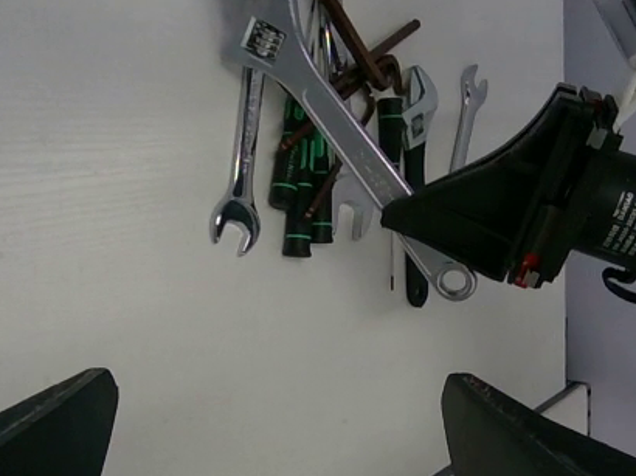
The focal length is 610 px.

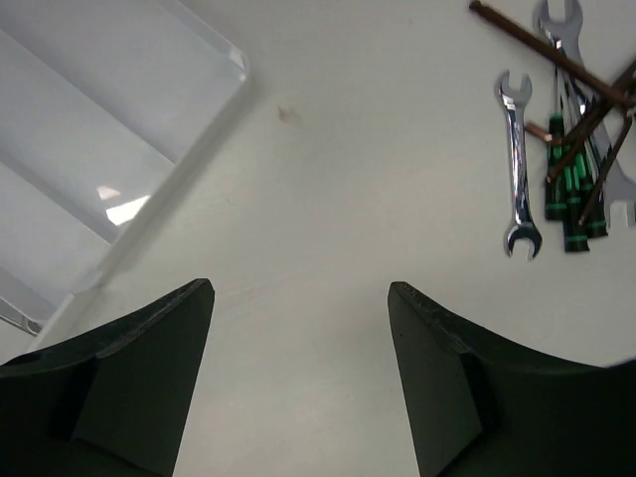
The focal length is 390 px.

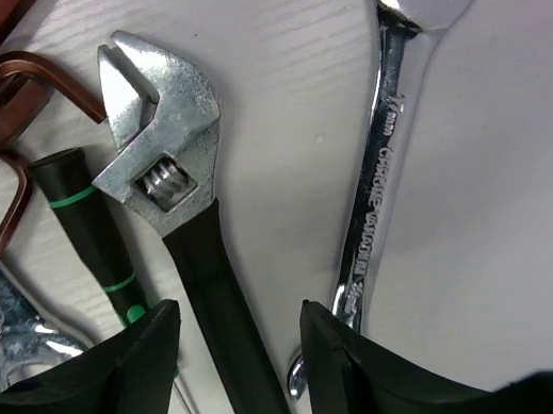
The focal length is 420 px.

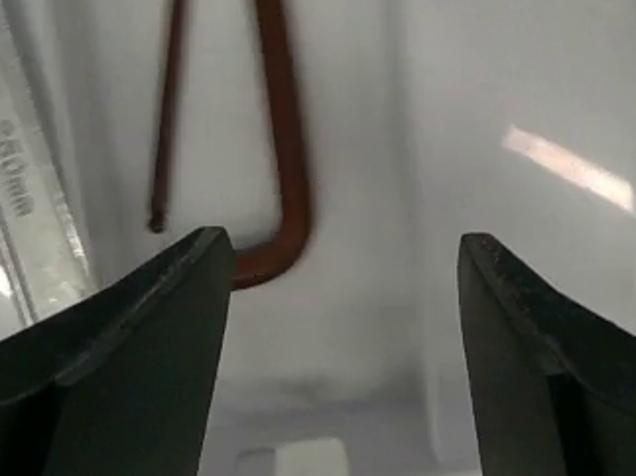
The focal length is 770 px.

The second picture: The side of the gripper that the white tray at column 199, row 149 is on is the left.
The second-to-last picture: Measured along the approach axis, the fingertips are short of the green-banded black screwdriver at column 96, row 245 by 1 cm.
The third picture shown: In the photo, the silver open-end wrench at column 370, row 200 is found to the right of the gripper.
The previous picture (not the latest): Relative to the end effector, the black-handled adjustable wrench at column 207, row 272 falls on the left.
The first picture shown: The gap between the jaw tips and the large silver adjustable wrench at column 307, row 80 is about 25 cm.
